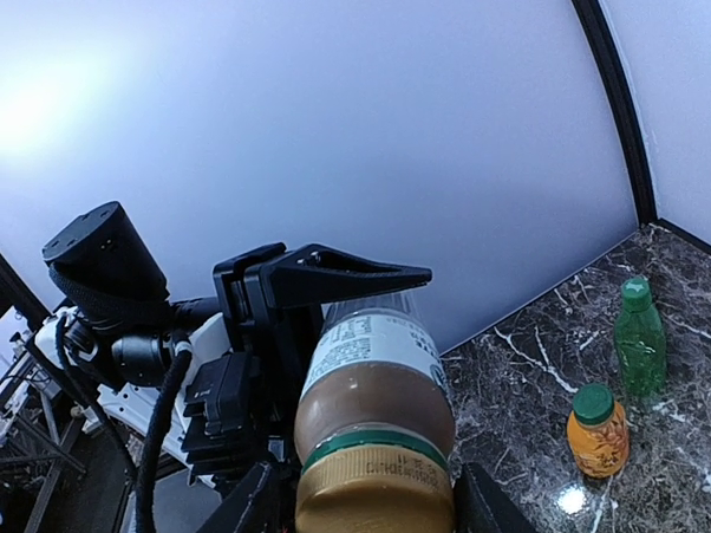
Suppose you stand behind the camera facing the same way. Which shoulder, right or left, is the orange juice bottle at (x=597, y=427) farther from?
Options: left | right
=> left
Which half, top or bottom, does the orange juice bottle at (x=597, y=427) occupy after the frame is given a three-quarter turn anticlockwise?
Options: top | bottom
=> bottom
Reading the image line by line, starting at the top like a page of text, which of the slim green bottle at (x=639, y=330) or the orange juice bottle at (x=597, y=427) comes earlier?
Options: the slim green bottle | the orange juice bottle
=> the slim green bottle
